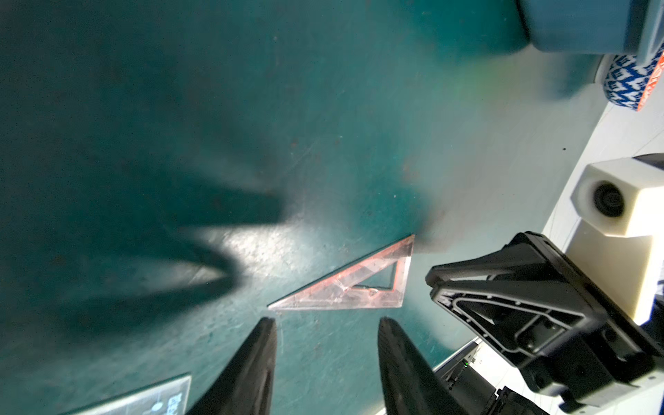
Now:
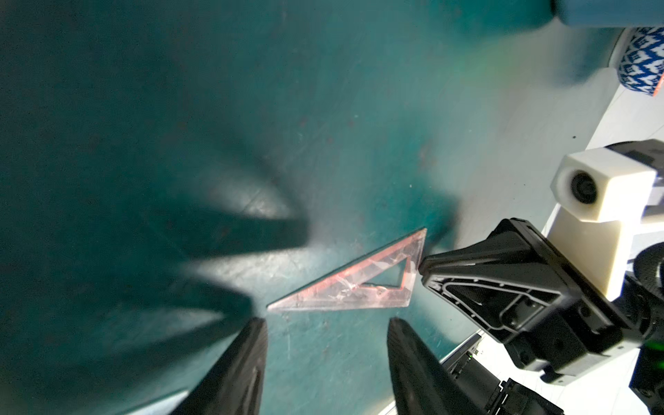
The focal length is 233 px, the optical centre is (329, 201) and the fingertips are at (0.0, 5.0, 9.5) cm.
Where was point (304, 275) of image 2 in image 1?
[296, 275]
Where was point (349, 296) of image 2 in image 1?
[342, 297]
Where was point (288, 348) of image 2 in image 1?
[281, 343]
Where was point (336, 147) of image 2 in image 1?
[324, 163]
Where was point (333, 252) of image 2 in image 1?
[323, 255]
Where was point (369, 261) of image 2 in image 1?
[361, 265]
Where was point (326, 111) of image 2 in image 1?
[315, 133]
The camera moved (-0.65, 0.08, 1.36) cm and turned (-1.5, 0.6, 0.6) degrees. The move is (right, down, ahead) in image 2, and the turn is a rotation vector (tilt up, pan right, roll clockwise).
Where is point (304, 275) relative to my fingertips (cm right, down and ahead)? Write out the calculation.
Same point in image 1: (296, 275)
Lens distortion: small
Corrected for the turn = (296, 275) rotated by (1.5, -0.6, -0.6) degrees = (295, 269)
Disparity in x = 295 - 304 = -9 px, too small to triangulate
Depth by eye ~ 10.8 cm
Right of the camera ~ -1.1 cm
Down from the camera ~ 3.2 cm
Offset = (right, down, depth) - fingertips = (-1.1, 3.2, 10.8) - (0.0, 5.0, 9.5) = (-1.1, -1.8, 1.3) cm
If I closed now, would that point be between the fingertips? no
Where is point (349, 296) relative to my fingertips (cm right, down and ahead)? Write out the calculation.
Same point in image 1: (342, 297)
Lens distortion: small
Corrected for the turn = (342, 297) rotated by (1.5, -0.6, -0.6) degrees = (340, 290)
Disparity in x = 340 - 349 = -9 px, too small to triangulate
Depth by eye ~ 13.8 cm
Right of the camera ~ 1.2 cm
Down from the camera ~ 5.3 cm
Offset = (right, down, depth) - fingertips = (1.2, 5.3, 13.8) - (0.0, 5.0, 9.5) = (1.2, 0.3, 4.3) cm
If I closed now, would that point be between the fingertips? no
